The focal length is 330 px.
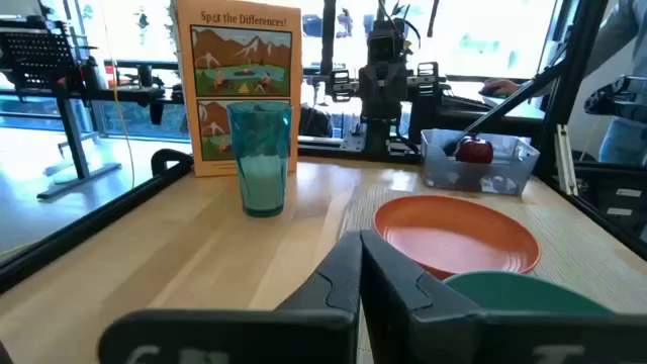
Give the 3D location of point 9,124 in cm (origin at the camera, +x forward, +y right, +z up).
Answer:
(364.4, -356.2, 68.1)

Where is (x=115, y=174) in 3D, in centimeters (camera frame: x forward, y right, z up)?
(290.2, -188.4, 9.9)

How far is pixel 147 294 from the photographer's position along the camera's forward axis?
32.9 cm

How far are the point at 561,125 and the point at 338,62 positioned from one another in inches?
29.05

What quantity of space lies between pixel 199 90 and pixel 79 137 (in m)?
2.705

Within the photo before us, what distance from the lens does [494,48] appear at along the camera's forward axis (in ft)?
10.622

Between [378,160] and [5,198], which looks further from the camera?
[5,198]

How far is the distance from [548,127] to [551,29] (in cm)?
323.7

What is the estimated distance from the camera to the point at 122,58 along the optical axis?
3.459 meters

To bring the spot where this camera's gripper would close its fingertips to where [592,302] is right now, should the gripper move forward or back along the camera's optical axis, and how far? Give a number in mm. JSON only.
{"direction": "forward", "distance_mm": 124}

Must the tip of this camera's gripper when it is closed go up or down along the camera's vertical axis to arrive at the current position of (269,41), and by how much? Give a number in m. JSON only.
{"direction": "up", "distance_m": 0.266}

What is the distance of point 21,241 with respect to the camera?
1884 mm

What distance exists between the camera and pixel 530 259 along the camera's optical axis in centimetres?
36.8

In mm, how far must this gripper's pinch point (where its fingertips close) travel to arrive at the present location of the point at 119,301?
312

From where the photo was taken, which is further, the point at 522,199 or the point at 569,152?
the point at 569,152

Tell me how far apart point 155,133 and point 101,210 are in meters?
3.477

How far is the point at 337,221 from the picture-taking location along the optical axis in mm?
486

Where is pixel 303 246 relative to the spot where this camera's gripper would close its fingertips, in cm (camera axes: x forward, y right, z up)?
(31.2, -3.9, -5.9)

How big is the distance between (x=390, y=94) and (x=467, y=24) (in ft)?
10.711

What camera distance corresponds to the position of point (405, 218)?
18.92 inches

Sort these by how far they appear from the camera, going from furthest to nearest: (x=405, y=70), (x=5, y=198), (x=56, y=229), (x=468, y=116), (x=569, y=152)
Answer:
(x=5, y=198)
(x=56, y=229)
(x=468, y=116)
(x=569, y=152)
(x=405, y=70)

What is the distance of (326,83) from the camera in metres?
0.592

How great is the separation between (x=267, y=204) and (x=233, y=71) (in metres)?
0.251

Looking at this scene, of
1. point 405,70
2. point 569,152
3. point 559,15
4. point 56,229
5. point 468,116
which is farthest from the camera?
point 559,15

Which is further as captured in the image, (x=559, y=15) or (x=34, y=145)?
(x=34, y=145)

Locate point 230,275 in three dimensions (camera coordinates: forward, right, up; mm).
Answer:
(363, -106, -100)

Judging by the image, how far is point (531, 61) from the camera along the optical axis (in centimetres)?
324.3
